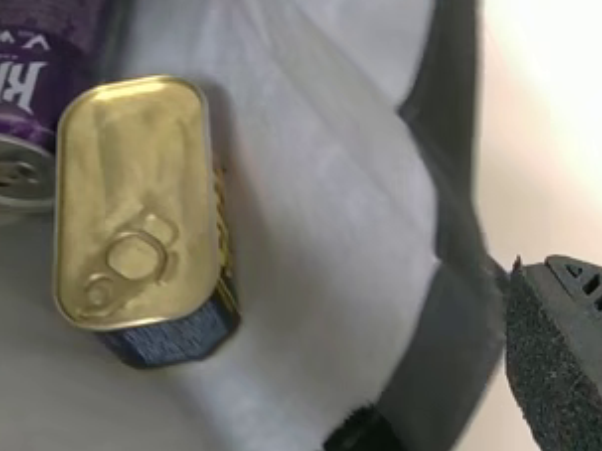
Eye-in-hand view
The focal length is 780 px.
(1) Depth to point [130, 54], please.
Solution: Its depth is about 0.356m.
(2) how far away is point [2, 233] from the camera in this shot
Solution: About 0.320m.
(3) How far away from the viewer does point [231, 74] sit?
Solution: 0.340m or so.
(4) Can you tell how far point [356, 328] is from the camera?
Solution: Somewhere near 0.293m.
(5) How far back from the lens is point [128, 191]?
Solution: 0.276m, roughly.
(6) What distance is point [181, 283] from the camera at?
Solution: The camera is 0.259m from point [181, 283].
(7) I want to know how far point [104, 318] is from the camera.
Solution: It's roughly 0.254m from the lens.
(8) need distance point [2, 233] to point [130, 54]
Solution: Estimated: 0.099m.
